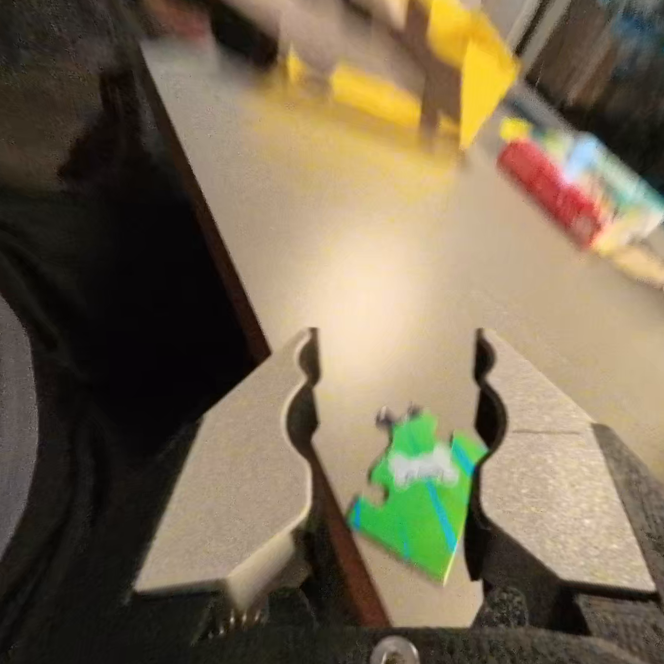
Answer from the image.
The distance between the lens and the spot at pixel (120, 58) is 30.6 cm.
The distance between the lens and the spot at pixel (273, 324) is 27.8 cm.
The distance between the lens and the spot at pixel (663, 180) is 335.7 cm.
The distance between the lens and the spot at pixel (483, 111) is 53.9 cm.
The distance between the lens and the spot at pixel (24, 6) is 27.5 cm.
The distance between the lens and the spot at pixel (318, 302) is 30.2 cm.
